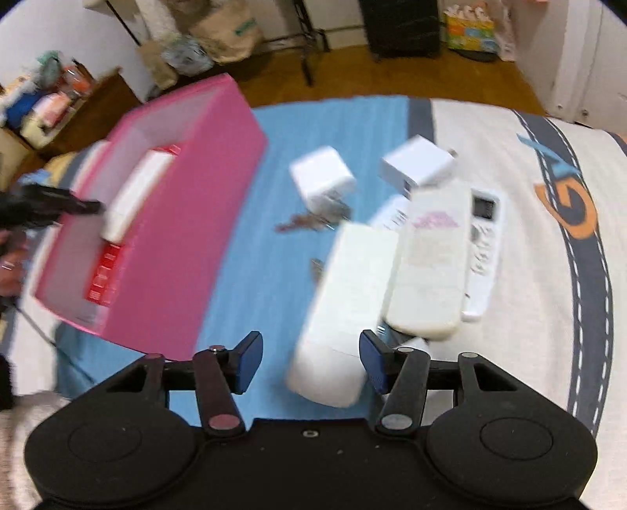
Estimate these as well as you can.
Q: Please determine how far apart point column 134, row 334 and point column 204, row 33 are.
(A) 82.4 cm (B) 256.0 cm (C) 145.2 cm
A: C
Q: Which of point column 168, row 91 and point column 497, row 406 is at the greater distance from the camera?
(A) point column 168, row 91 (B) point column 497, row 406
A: A
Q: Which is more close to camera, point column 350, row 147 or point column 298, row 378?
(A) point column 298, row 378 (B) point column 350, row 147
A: A
